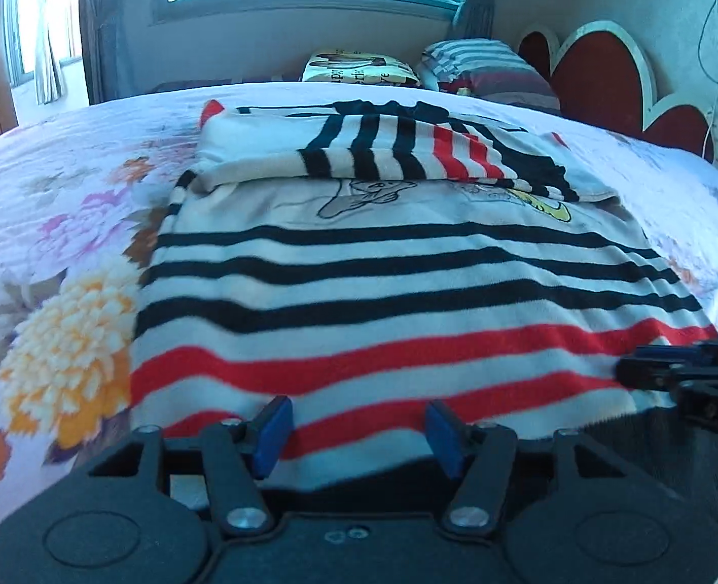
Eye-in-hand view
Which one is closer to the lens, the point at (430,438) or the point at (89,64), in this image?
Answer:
point at (430,438)
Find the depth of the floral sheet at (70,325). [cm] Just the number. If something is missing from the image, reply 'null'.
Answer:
16.7
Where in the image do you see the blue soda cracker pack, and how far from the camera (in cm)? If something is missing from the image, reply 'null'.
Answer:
null
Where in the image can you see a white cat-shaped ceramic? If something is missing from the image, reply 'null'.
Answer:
null
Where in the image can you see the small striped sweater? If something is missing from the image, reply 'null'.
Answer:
(394,290)
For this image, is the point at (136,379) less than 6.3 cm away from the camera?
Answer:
no
